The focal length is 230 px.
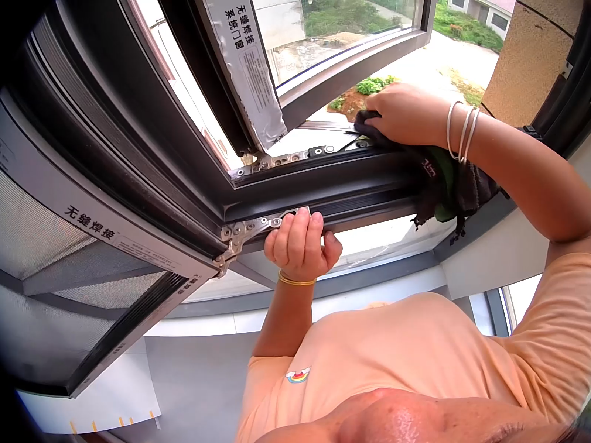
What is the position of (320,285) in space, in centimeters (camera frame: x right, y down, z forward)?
(11.2, 29.3, 100.8)

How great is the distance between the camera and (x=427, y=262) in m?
0.954

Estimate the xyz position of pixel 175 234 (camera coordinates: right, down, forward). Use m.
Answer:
(-0.117, 0.013, 0.199)

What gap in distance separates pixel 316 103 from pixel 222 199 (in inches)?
7.58

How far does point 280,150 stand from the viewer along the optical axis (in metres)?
0.564

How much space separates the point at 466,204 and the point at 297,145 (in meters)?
0.446

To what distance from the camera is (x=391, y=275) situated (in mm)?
971

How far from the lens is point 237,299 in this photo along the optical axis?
103.7 cm

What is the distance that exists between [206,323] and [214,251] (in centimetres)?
100.4

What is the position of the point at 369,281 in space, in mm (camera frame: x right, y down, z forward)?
(341, 279, 987)

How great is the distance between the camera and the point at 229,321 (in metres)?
1.056

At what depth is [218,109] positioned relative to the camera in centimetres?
23.5

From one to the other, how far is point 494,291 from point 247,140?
126.9 cm

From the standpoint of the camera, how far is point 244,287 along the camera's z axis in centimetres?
99.7

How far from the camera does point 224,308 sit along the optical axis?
1.056 m

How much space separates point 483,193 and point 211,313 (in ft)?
3.958

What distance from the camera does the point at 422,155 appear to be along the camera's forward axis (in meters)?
0.220
